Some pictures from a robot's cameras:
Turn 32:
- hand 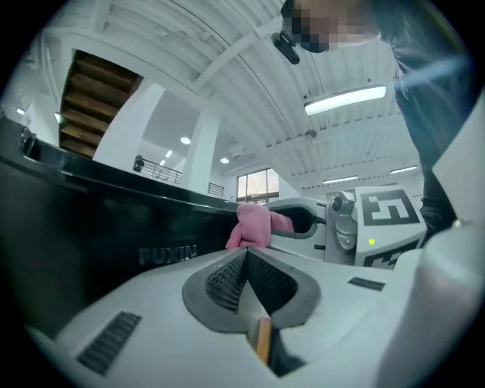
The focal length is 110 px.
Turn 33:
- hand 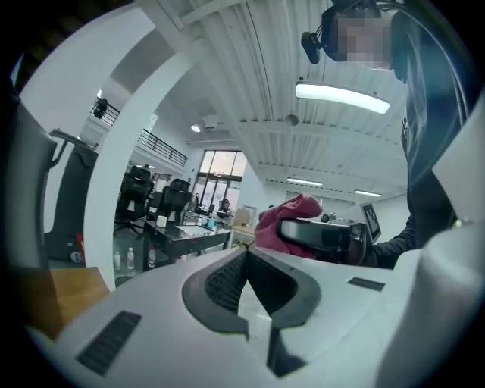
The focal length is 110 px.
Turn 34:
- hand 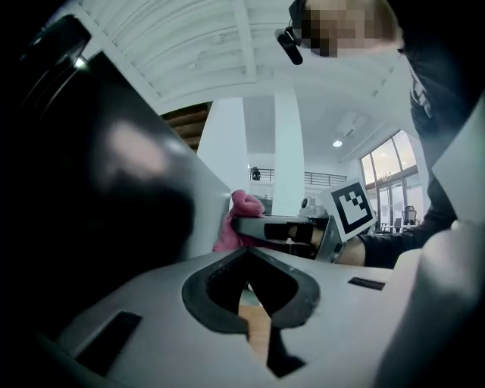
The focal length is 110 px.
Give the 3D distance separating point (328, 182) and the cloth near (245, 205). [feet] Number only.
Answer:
25.7
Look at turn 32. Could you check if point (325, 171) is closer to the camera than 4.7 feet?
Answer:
no
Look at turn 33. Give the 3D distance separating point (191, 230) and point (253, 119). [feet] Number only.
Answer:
7.3
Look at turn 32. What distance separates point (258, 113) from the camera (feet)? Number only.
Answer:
5.7
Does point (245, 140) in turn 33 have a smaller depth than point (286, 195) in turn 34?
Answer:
no
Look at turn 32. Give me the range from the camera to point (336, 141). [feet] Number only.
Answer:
6.8
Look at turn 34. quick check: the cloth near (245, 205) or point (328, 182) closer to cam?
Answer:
cloth near (245, 205)
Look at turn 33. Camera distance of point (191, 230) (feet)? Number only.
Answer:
3.8
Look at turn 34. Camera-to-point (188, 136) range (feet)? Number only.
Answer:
7.1
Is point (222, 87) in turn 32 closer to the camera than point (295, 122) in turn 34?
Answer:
no
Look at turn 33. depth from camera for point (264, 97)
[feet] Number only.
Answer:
5.0
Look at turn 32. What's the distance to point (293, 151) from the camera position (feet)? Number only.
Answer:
8.9
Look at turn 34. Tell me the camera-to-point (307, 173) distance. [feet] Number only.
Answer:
21.3
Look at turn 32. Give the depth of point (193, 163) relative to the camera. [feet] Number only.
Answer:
3.5
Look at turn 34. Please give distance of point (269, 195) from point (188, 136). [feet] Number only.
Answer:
17.7
